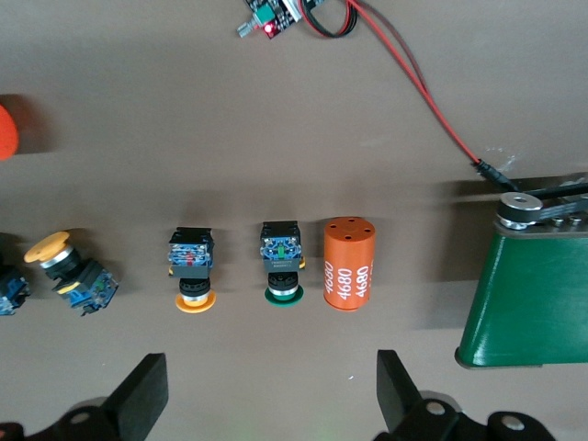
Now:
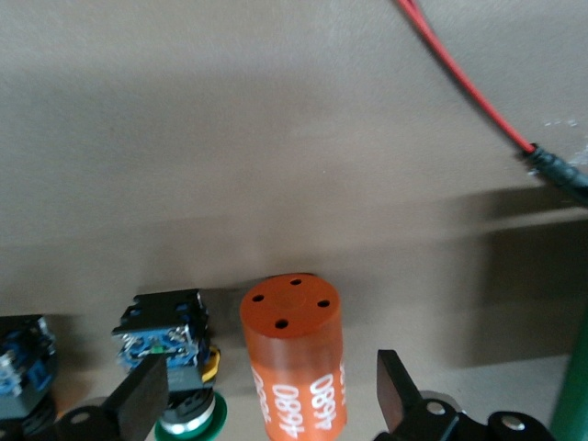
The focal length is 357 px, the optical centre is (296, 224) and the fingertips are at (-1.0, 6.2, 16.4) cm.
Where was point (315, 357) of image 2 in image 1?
[362, 255]
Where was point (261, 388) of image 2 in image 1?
[330, 271]
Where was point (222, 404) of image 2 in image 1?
[300, 288]
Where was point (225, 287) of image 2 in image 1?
[311, 221]
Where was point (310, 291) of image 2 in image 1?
[360, 224]
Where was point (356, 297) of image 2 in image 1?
[381, 232]
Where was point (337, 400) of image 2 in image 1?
[367, 282]
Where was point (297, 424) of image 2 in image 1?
[347, 291]
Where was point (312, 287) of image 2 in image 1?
[360, 223]
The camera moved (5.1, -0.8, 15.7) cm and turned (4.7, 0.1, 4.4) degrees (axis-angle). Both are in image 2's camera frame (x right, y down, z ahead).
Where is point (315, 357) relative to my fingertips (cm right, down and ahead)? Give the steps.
Match in image 1: (362, 255)
Lens distortion: small
Corrected for the turn = (362, 255) rotated by (-4.7, -0.1, -4.4) degrees = (365, 280)
Disparity in y = 280 − 357 = -77 px
Pixels from centre = 280 − 224 = 56 px
Depth = (focal length × move down − pixels from centre × move ahead) ÷ disparity = (357 × (-0.8) − 56 × 15.7) ÷ (-77) = (-285.6 − 879.2) ÷ (-77) = -1164.8 ÷ (-77) = 15.1 cm
Right of the camera = (x − centre x) × depth ÷ focal length = (315 − 296) × 15.1 ÷ 357 = 0.8 cm
Down from the camera = (y − centre y) × depth ÷ focal length = (357 − 224) × 15.1 ÷ 357 = 5.6 cm
From the fingertips = (right, down, depth) − fingertips = (0.8, 5.6, 15.1) − (-1.0, 6.2, 16.4) = (1.8, -0.6, -1.3) cm
Would closing now pinch that exact spot? yes
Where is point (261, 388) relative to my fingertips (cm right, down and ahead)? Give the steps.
Match in image 1: (330, 271)
Lens distortion: small
Corrected for the turn = (330, 271) rotated by (-4.7, -0.1, -4.4) degrees = (335, 298)
Disparity in y = 298 − 388 = -90 px
Pixels from centre = 298 − 224 = 74 px
Depth = (focal length × move down − pixels from centre × move ahead) ÷ disparity = (357 × (-0.8) − 74 × 15.7) ÷ (-90) = (-285.6 − 1161.8) ÷ (-90) = -1447.4 ÷ (-90) = 16.1 cm
Right of the camera = (x − centre x) × depth ÷ focal length = (261 − 296) × 16.1 ÷ 357 = -1.6 cm
Down from the camera = (y − centre y) × depth ÷ focal length = (388 − 224) × 16.1 ÷ 357 = 7.4 cm
From the fingertips = (right, down, depth) − fingertips = (-1.6, 7.4, 16.1) − (-1.0, 6.2, 16.4) = (-0.6, 1.2, -0.3) cm
Would closing now pinch that exact spot? maybe
